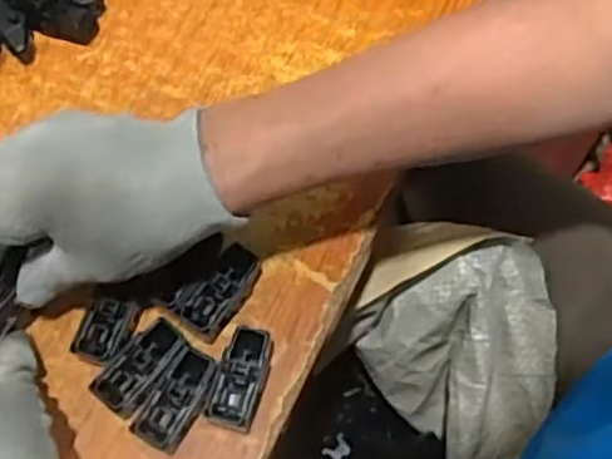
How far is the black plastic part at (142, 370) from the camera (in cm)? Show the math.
Edge pixels: (173, 325), (106, 406)
Actual size ~ 5.2 cm
Apparent size = sqrt((173 - 106)**2 + (406 - 325)**2) = 105 px
Focal length ~ 770 px
Distance from the camera = focal length * actual size / apparent size = 770 * 5.2 / 105 = 38.1 cm
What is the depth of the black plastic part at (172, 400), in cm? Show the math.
Edge pixels: (206, 354), (149, 445)
Actual size ~ 5.3 cm
Apparent size = sqrt((206 - 149)**2 + (445 - 354)**2) = 107 px
Distance from the camera = focal length * actual size / apparent size = 770 * 5.3 / 107 = 38.1 cm
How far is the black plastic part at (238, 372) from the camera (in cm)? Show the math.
Edge pixels: (258, 328), (226, 426)
Actual size ~ 5.2 cm
Apparent size = sqrt((258 - 226)**2 + (426 - 328)**2) = 103 px
Distance from the camera = focal length * actual size / apparent size = 770 * 5.2 / 103 = 38.9 cm
